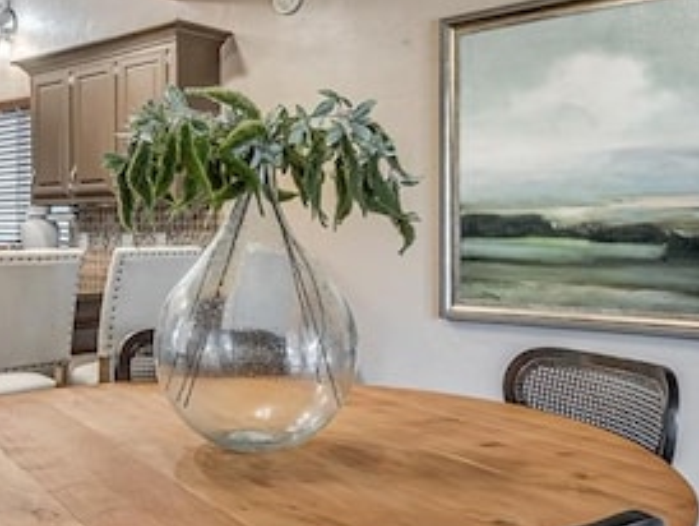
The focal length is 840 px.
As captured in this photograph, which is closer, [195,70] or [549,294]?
[549,294]

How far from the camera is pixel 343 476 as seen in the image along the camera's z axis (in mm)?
1447

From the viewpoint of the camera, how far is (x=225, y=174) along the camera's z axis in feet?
4.90

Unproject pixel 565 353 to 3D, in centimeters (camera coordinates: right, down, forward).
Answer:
(52, 22, 229)

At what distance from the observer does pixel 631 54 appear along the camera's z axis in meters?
3.07

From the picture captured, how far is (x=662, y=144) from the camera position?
9.94 feet

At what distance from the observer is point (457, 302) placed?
11.5ft

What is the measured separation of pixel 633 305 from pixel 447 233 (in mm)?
725

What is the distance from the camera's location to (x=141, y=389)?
2.10 metres

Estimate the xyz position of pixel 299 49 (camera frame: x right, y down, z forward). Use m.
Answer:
(-0.24, -1.00, 3.93)

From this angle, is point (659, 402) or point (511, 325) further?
point (511, 325)

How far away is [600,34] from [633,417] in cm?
156

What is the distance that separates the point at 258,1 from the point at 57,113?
143 centimetres

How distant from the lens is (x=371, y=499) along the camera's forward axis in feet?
4.38

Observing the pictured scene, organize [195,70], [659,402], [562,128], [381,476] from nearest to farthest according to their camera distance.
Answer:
[381,476]
[659,402]
[562,128]
[195,70]

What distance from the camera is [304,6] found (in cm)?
390

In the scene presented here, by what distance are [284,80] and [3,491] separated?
118 inches

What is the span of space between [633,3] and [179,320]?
7.26 ft

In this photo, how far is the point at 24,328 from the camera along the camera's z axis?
3088 mm

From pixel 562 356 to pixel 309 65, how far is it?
2097mm

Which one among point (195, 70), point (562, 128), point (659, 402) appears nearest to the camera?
point (659, 402)

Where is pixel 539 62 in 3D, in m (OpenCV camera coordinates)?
(0.67, -0.74, 3.26)

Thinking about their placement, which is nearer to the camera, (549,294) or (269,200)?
(269,200)
